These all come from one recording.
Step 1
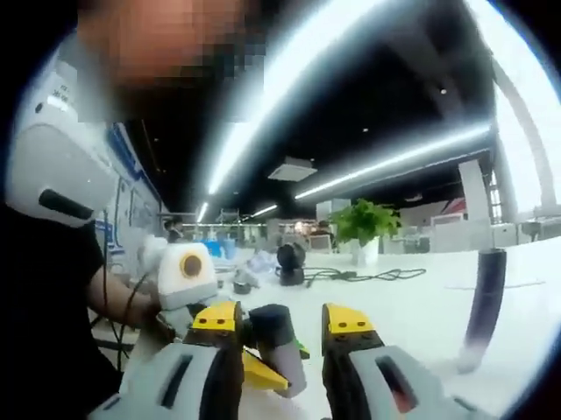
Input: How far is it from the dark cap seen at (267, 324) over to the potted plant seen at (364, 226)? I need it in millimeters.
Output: 769
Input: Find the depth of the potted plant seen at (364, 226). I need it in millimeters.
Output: 785
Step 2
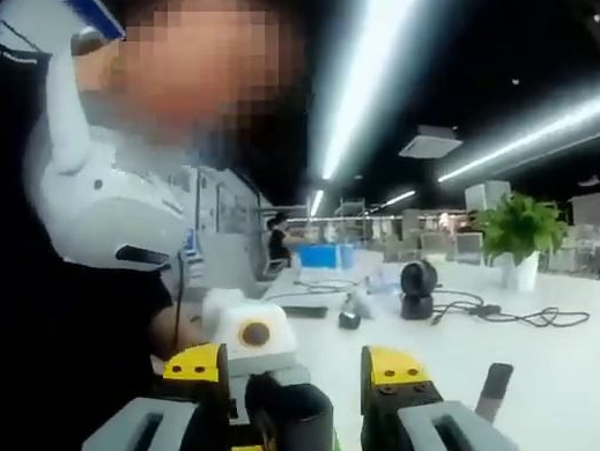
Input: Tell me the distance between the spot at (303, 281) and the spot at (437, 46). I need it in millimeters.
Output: 2456
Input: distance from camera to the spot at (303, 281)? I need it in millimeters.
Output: 1081
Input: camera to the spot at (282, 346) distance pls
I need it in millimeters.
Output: 195
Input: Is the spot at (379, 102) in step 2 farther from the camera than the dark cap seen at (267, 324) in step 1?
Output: Yes.
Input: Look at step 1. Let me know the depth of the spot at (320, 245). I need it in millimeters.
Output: 3478
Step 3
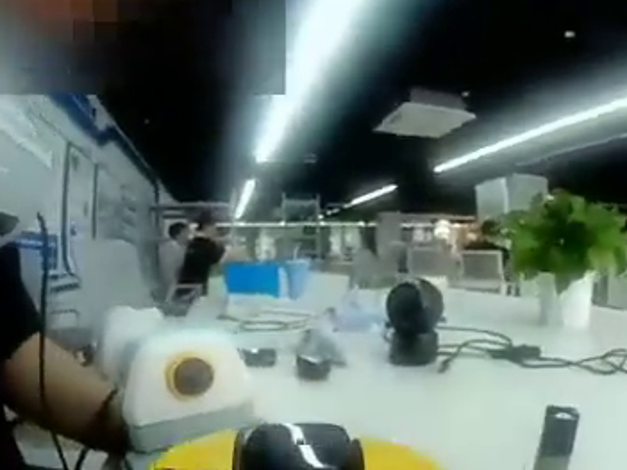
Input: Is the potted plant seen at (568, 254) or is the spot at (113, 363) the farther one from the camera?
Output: potted plant seen at (568, 254)
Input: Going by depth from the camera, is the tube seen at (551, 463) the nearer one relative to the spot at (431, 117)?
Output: Yes.
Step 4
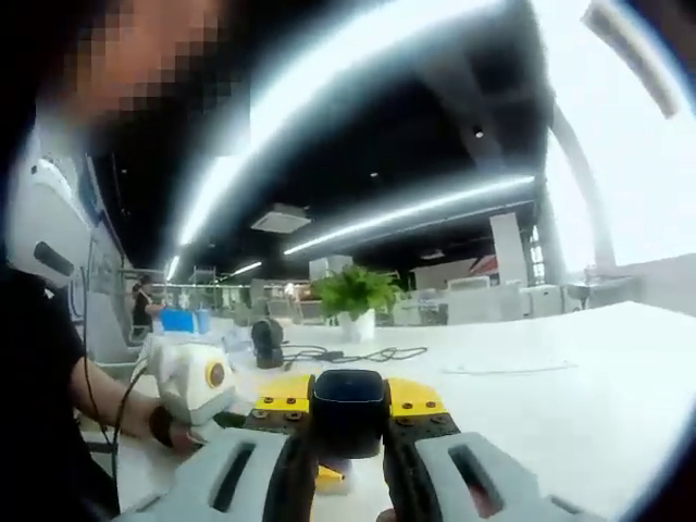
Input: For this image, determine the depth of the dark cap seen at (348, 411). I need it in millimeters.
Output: 78
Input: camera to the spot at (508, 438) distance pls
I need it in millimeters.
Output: 163
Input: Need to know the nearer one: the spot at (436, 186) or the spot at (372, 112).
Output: spot at (372, 112)
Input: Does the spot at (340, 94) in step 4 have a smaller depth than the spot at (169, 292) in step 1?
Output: No.
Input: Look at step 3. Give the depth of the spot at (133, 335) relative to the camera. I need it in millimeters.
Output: 197
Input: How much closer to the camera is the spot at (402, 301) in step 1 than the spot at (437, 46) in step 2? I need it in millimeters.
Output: 1324
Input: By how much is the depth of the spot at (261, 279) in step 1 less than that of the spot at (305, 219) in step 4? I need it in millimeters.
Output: 3396
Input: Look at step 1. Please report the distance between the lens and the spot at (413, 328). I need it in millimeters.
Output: 190
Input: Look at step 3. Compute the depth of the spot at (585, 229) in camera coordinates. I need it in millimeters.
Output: 637
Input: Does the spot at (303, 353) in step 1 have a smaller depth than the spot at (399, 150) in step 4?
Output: Yes.
